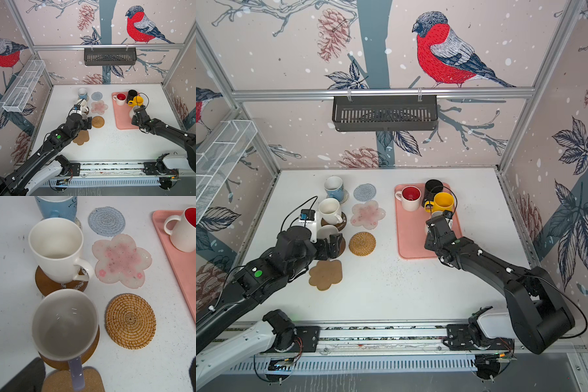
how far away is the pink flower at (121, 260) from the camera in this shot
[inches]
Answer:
About 14.4 inches
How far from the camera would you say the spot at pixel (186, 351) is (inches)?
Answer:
About 11.8 inches
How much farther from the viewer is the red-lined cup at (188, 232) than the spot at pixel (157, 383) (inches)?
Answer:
About 2.3 inches
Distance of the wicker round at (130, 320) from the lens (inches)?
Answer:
About 12.2 inches
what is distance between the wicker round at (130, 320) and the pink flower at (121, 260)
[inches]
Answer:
About 5.6 inches
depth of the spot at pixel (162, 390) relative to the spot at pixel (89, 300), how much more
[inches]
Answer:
About 1.9 inches
